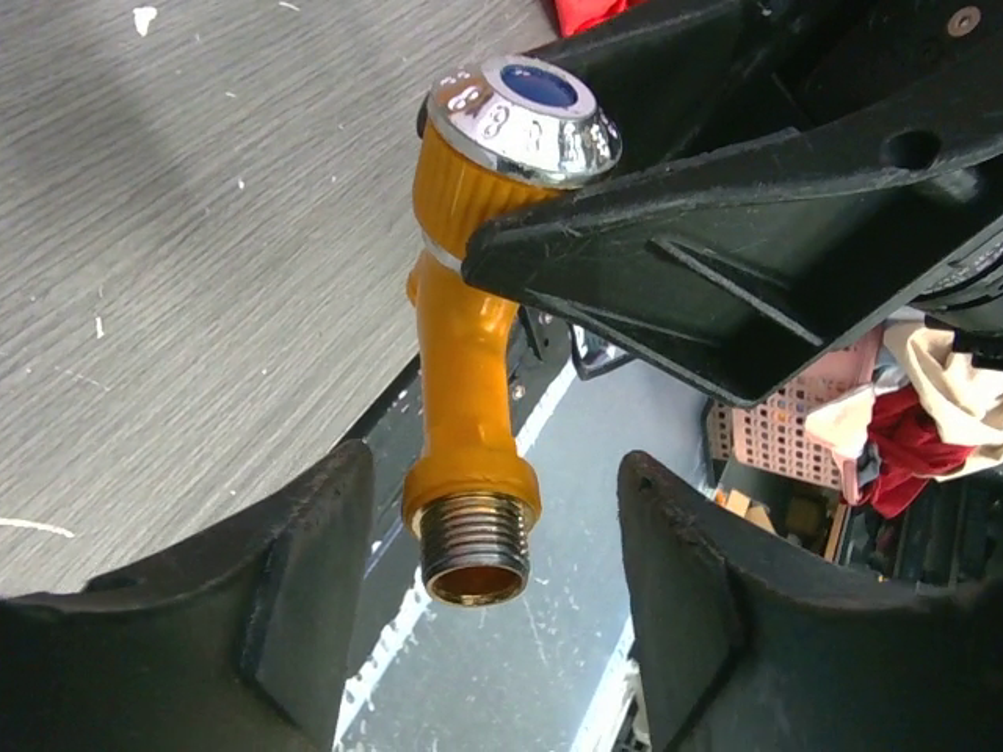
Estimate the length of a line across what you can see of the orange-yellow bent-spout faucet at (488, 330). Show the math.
Real size ≈ 10.9 cm
Endpoints: (442, 600), (535, 59)
Apparent size = √((535 − 442)² + (600 − 59)²) = 549 px
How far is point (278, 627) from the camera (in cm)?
8.5
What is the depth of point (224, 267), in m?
0.268
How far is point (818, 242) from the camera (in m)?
0.139
